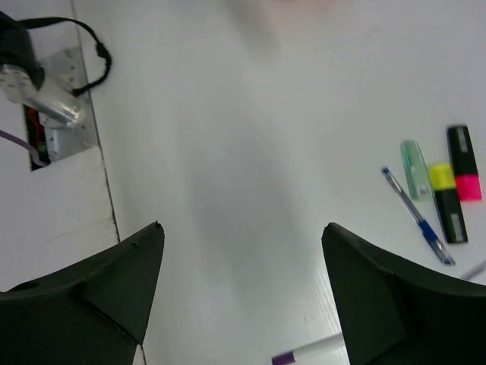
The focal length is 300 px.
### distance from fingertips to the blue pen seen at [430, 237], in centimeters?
34.2cm.

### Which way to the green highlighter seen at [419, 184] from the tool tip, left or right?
Confirmed: right.

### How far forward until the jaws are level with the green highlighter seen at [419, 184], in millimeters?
Something like 177mm.

